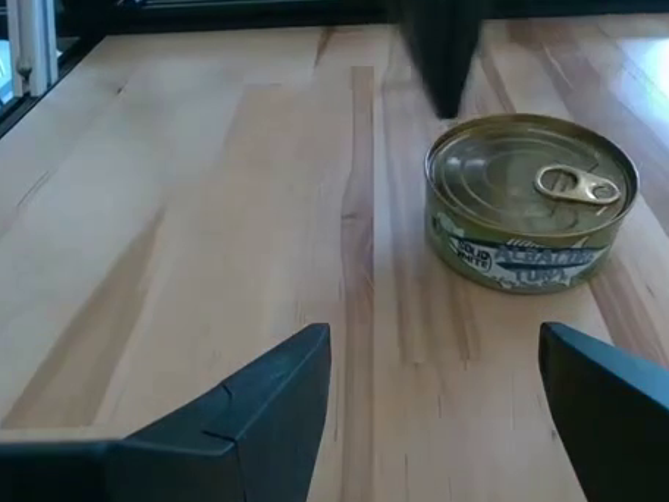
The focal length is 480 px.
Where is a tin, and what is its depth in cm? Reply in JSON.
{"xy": [533, 203], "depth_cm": 18.2}
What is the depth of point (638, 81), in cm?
31.9
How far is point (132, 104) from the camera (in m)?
0.32
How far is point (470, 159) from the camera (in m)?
0.20
